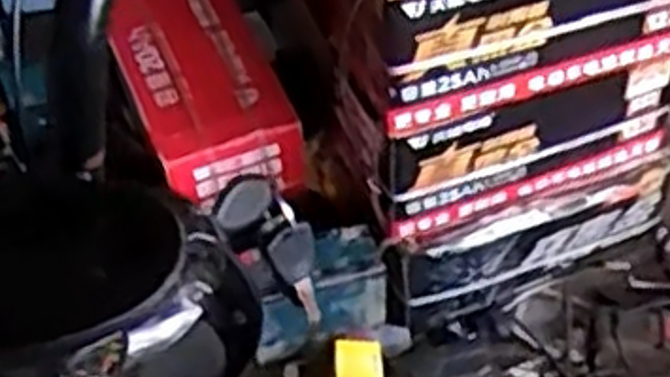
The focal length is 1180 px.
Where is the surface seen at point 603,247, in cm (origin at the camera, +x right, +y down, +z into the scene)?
(35.6, 7.9, 156.3)

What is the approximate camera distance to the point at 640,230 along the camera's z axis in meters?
1.563

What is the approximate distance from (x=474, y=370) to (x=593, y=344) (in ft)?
0.528

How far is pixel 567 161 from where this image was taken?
144.5 cm

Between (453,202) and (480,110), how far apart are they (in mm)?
151

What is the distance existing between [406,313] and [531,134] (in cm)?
30.1

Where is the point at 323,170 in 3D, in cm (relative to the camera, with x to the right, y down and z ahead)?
(-1.5, -2.4, 158.0)

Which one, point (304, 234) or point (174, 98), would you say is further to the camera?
point (174, 98)

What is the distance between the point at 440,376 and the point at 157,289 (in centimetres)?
106.8

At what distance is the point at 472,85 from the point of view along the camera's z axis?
1.264 meters

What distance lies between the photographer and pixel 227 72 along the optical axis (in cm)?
158.5

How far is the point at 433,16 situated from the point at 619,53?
263 millimetres

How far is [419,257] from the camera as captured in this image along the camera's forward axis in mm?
1436

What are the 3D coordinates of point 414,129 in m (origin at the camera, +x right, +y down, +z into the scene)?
(0.087, -0.065, 1.286)

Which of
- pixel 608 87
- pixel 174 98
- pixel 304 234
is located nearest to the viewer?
pixel 304 234

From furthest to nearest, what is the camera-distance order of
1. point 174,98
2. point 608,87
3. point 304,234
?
point 174,98
point 608,87
point 304,234

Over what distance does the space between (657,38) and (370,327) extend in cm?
50.8

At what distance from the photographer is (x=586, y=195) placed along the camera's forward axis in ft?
4.823

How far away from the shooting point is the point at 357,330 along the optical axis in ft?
4.930

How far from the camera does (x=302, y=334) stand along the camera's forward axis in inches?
58.49

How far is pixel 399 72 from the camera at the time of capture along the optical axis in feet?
3.987
